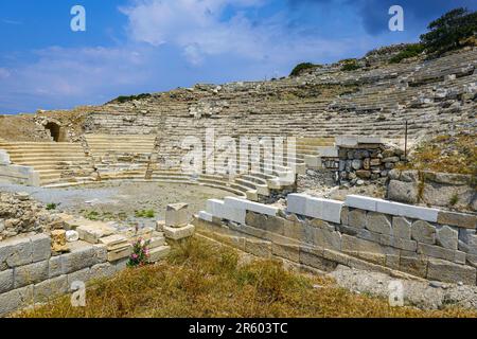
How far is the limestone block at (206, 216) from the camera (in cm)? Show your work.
Edge pixels: (198, 213), (212, 219)
Physical size ≈ 35.2 cm
Size in the image = √((212 - 198)² + (219 - 213)²) = 15 px
Focal length ≈ 310 px
Distance from the camera = focal length × physical size / size in the image = 310 × 35.2 / 15 = 727.5 cm
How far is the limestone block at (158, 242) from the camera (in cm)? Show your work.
Edge pixels: (148, 246), (165, 242)
Physical size ≈ 33.4 cm
Size in the image = √((165 - 148)² + (246 - 242)²) = 17 px
Distance from the camera = focal length × physical size / size in the image = 310 × 33.4 / 17 = 609.1 cm
